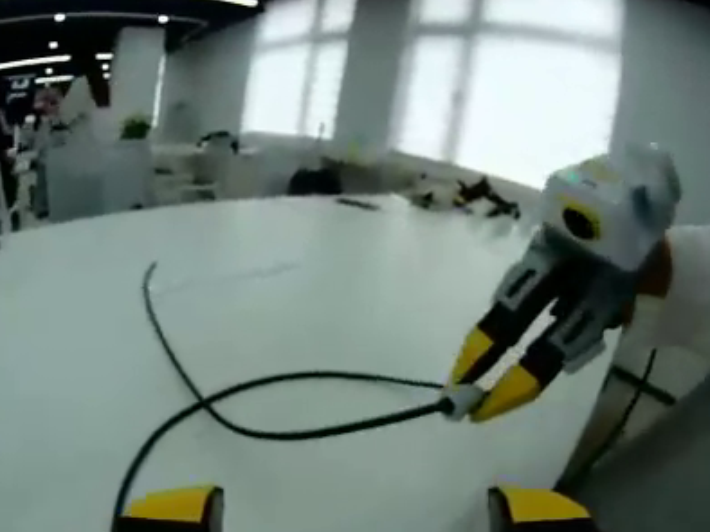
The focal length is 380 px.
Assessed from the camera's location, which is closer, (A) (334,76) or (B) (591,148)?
(B) (591,148)

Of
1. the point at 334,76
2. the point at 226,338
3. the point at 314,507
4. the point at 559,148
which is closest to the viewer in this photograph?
the point at 314,507

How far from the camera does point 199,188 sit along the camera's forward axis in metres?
2.361

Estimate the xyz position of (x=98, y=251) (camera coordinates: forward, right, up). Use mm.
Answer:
(675, -538, 49)

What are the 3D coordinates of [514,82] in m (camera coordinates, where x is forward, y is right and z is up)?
(2.219, 1.059, 1.278)

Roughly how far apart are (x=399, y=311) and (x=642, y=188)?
0.487 m

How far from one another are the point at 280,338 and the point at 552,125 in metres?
2.360

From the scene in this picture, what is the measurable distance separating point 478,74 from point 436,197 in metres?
1.374

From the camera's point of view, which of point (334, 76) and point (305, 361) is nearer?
point (305, 361)

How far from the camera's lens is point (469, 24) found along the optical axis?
2.316 meters

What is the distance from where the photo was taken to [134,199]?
4.021 feet

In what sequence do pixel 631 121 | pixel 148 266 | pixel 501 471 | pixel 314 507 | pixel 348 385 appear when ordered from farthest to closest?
1. pixel 631 121
2. pixel 148 266
3. pixel 348 385
4. pixel 501 471
5. pixel 314 507

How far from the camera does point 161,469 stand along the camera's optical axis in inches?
9.94

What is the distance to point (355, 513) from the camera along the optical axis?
252 mm

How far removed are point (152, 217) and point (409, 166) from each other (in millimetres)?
2248

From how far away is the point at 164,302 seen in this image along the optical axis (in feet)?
1.710

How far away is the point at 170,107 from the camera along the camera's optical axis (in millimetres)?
5379

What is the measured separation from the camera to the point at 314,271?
28.74 inches

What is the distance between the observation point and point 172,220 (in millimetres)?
945

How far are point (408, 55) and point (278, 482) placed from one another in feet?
10.176

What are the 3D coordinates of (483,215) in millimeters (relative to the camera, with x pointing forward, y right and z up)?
(1793, 627, 259)

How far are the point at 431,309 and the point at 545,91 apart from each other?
220.1 cm
